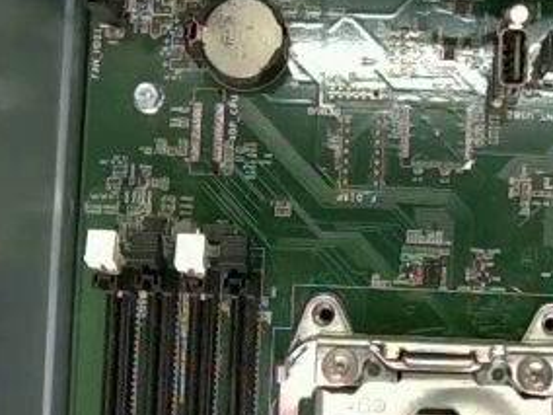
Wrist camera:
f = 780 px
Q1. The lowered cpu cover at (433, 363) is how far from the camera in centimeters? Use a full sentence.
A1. The lowered cpu cover at (433, 363) is at a depth of 17.6 cm.

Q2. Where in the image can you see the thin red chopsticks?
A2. This photo doesn't show any thin red chopsticks.

